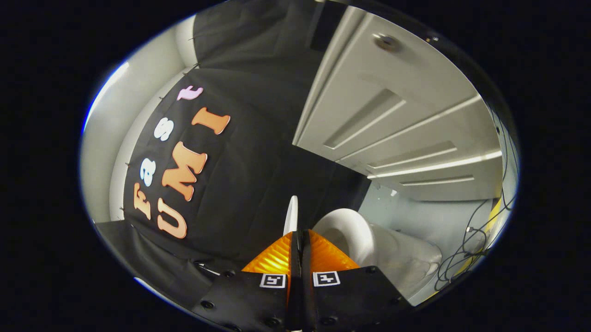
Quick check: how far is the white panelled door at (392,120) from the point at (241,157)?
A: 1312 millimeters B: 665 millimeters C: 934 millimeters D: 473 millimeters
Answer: C: 934 millimeters
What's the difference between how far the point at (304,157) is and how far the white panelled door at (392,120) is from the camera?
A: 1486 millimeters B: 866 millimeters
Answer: B: 866 millimeters
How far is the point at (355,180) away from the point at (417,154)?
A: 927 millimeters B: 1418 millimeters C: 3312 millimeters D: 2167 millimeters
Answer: A: 927 millimeters
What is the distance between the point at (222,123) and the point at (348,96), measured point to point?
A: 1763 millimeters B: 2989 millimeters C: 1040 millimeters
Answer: C: 1040 millimeters
